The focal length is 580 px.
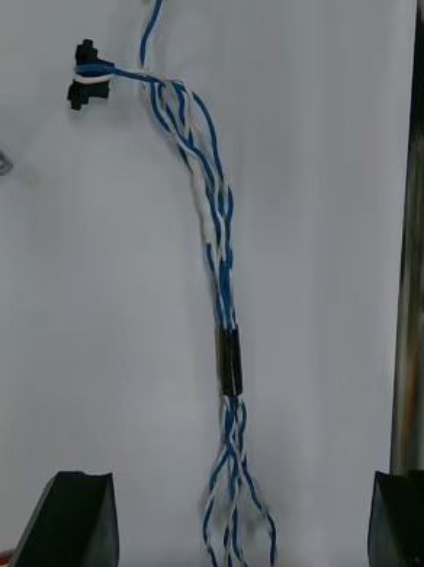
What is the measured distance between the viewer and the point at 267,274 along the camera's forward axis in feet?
0.496

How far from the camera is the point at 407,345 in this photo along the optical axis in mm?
159

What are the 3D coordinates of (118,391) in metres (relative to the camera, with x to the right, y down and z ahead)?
(-0.025, 0.028, 0.159)

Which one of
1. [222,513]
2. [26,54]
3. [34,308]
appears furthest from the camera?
[222,513]

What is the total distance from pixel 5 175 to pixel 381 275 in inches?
3.92

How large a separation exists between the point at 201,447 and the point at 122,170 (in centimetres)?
8.0

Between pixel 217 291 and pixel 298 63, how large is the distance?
0.061 meters

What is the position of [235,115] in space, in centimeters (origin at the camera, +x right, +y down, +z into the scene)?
(0.6, -4.1, 13.7)

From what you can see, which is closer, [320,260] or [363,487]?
[320,260]

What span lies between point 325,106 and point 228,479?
10.7 centimetres

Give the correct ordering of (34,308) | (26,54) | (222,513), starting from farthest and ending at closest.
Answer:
(222,513) → (34,308) → (26,54)

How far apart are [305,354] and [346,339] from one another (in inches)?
0.47

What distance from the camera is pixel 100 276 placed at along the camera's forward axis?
14.8cm

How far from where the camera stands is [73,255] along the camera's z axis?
0.146 m

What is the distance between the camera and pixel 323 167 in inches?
5.61

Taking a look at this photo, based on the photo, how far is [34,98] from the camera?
0.132 m

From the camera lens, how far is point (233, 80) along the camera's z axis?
134mm

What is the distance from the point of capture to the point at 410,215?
14.8cm

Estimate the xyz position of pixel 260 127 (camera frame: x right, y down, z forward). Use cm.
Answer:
(1.2, -3.9, 13.8)

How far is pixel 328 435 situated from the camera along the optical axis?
6.66 inches

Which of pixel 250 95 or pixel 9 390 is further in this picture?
pixel 9 390

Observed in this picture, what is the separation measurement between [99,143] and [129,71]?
1.9 centimetres
